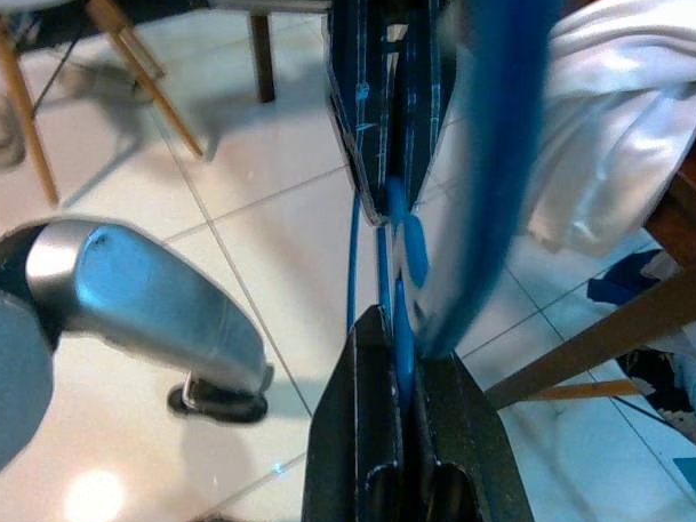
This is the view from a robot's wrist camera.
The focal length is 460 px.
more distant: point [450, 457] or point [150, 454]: Point [150, 454].
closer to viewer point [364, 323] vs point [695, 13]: Point [364, 323].
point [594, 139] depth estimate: 0.33 m.
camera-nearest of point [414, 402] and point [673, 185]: Point [414, 402].
